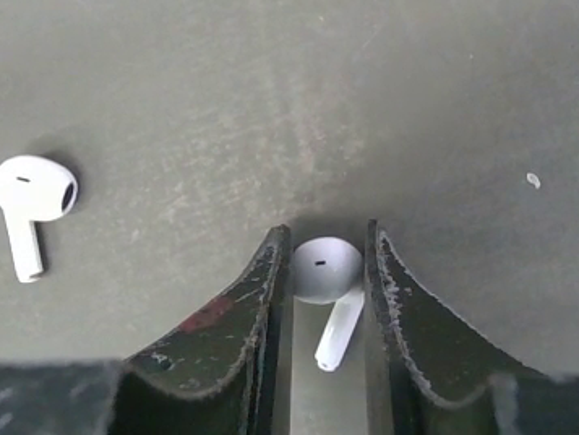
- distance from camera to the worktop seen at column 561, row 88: 5 inches
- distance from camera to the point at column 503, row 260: 6 inches
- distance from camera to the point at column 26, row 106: 7 inches
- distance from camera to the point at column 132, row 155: 6 inches
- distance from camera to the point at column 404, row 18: 6 inches
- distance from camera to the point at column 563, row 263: 6 inches
